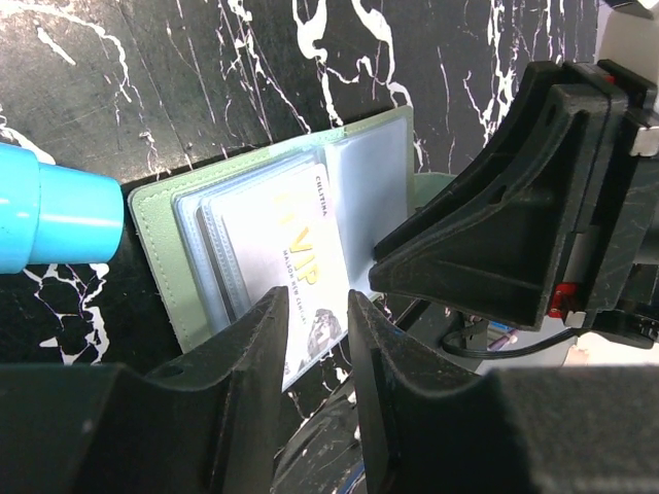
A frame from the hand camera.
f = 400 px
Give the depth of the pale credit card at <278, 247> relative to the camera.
Maybe 6.5 inches.
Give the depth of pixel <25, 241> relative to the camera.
Maybe 3.5 inches.
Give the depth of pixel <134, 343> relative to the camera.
Maybe 5.7 inches.
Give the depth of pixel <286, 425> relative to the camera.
Maybe 8.3 inches.
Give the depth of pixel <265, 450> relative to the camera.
Maybe 3.5 inches.
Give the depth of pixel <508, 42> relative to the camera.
Maybe 12.0 inches.
